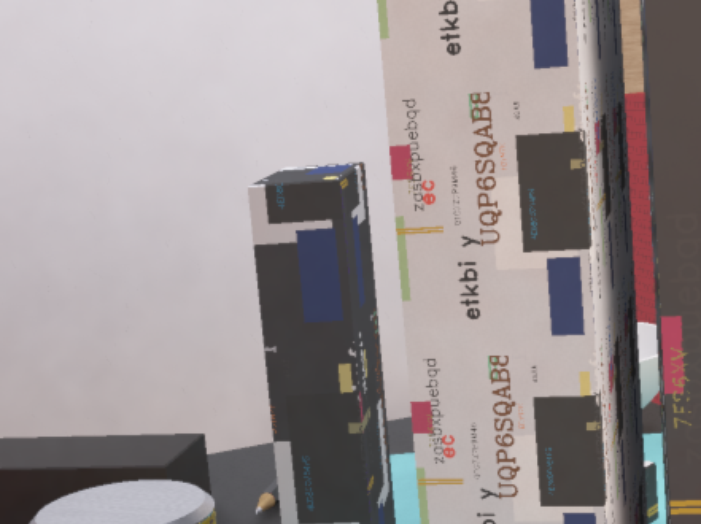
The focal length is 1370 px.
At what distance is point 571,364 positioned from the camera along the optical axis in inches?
14.97

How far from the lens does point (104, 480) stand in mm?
693

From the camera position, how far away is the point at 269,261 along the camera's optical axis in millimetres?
568

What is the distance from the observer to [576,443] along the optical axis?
0.38m

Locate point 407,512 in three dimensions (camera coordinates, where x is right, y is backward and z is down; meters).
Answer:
(0.029, -0.692, 0.127)

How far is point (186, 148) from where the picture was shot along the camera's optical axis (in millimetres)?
946

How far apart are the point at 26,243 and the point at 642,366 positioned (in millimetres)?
414

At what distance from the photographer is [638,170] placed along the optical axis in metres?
1.93

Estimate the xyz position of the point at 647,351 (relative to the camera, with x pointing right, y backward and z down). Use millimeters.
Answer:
(184, -845, 56)

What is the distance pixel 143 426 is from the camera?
0.96 meters

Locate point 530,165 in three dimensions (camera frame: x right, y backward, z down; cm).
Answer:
(4.9, -37.4, -2.6)

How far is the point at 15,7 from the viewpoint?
898 mm

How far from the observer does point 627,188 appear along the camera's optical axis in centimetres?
52.8
